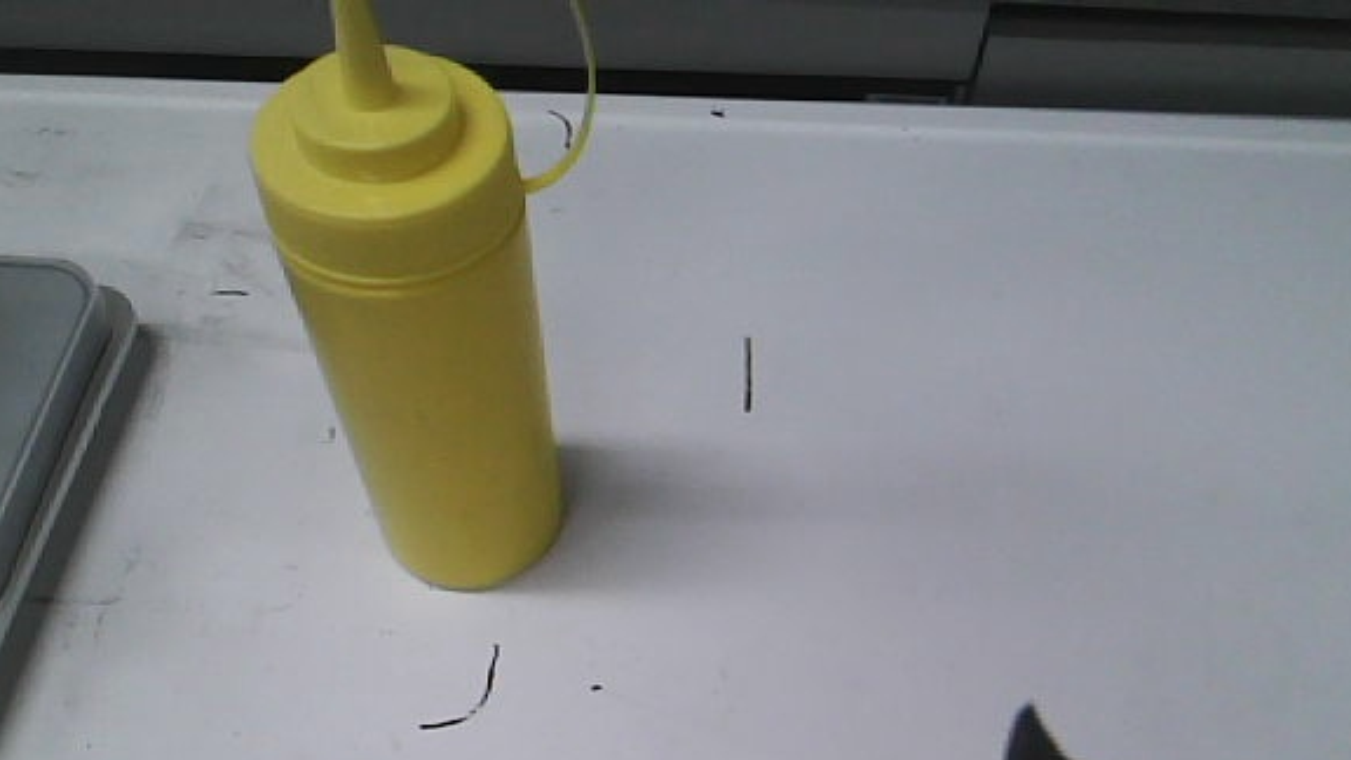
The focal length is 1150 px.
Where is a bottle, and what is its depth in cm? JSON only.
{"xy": [388, 174], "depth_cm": 25.9}
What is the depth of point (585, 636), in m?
0.386
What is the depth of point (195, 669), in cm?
37.6
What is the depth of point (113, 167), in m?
0.503
